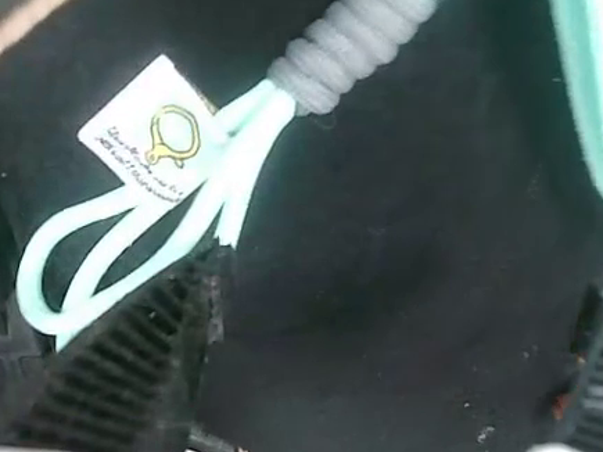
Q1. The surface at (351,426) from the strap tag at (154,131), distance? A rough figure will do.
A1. Approx. 4 in

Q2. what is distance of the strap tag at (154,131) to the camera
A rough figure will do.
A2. Approx. 6 in

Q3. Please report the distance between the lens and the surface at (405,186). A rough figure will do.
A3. Approx. 6 in

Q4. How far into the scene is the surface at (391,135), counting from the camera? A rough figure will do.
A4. Approx. 6 in

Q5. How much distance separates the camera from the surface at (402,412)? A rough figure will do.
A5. Approx. 8 in

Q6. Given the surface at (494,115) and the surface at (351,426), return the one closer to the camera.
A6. The surface at (494,115)

